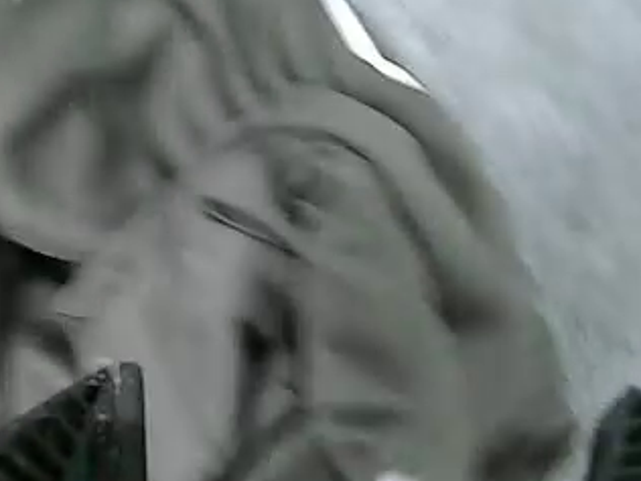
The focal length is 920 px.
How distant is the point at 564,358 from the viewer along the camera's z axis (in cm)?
29.4

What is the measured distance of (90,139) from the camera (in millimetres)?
269

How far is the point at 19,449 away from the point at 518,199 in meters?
0.217

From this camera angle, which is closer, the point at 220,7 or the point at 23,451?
the point at 23,451

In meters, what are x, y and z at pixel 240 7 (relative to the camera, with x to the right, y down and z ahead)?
(-0.024, -0.072, 0.283)

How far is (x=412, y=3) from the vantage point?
0.297 meters

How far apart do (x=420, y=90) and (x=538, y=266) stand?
0.065m

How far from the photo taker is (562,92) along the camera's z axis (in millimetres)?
304

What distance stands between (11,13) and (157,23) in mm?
44

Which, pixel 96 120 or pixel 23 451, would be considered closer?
pixel 23 451

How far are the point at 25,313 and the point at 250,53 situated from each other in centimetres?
10.3

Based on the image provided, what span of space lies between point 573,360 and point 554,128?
7.1cm

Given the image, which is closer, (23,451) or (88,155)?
(23,451)

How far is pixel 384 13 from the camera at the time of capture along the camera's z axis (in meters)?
0.294

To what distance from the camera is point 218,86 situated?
278 millimetres

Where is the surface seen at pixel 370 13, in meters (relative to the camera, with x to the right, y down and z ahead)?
(0.015, -0.071, 0.293)

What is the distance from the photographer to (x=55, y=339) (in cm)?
25.7

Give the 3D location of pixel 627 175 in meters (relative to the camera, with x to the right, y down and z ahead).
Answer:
(0.094, -0.020, 0.306)

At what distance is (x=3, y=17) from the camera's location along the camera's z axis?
0.266 m

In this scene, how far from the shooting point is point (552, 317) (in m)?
0.295

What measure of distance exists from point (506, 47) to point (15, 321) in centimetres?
17.3
